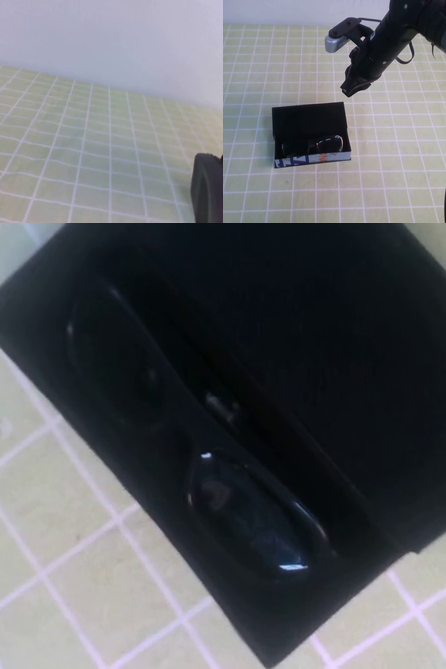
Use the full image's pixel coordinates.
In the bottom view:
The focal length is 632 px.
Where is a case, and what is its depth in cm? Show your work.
Location: (326, 345)
Edge pixels: (121, 481), (414, 237)
Size in the image = sqrt((414 - 121)^2 + (481 - 237)^2) = 381 px
Physical size: about 13.0 cm
Distance = focal length * physical size / size in the image = 632 * 13.0 / 381 = 21.6 cm
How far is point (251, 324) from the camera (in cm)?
20.2
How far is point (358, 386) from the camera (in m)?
0.20
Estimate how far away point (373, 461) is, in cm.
19.9
